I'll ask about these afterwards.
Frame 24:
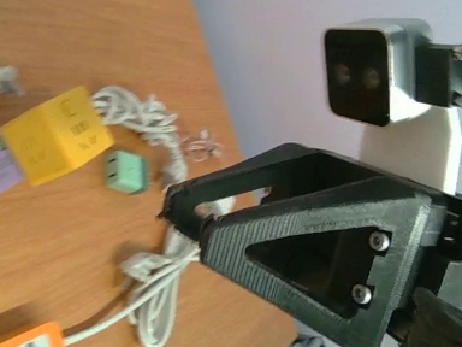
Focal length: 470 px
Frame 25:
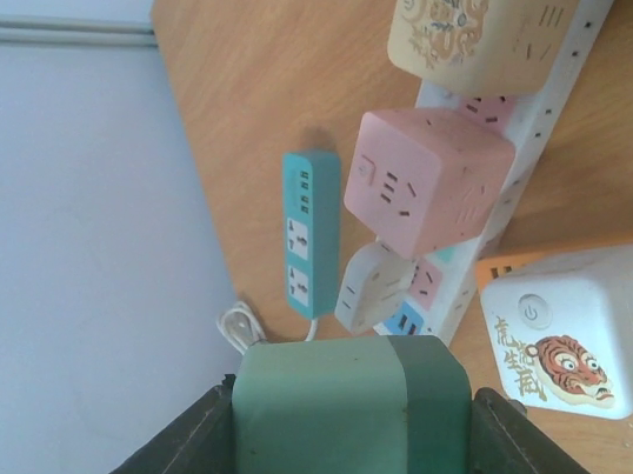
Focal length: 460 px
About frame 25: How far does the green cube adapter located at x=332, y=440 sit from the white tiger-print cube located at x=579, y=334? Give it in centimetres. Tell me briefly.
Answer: Close to 12.1 cm.
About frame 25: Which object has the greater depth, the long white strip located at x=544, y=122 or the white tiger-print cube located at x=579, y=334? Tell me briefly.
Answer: The long white strip, I'd say.
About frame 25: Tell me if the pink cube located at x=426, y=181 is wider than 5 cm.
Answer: Yes.
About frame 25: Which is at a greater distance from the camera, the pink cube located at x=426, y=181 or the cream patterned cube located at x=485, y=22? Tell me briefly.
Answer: the pink cube
